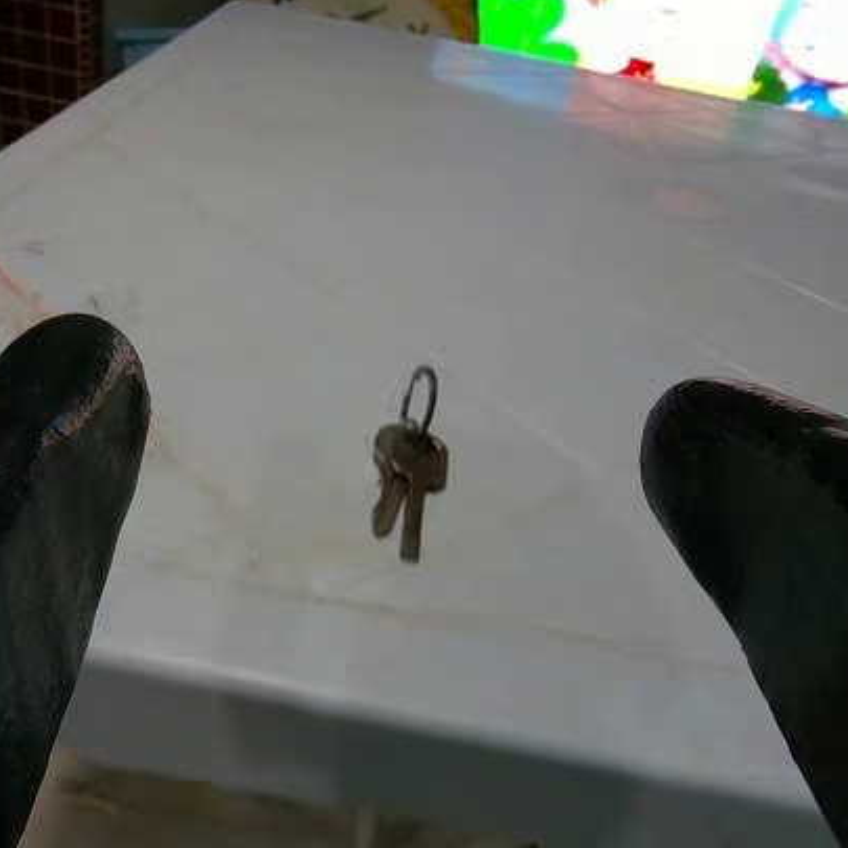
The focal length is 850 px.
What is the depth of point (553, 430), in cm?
31.1
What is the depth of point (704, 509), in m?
0.095
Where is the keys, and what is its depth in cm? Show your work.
Position in the image: (405, 463)
Endpoints: (373, 462), (446, 464)
Span in the image = √((446 - 373)² + (464 - 462)²) = 73 px
Real span ≈ 2.5 cm
Distance from the camera = focal length · real span / span in the image = 850 · 2.5 / 73 = 29.1 cm
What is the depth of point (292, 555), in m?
0.242
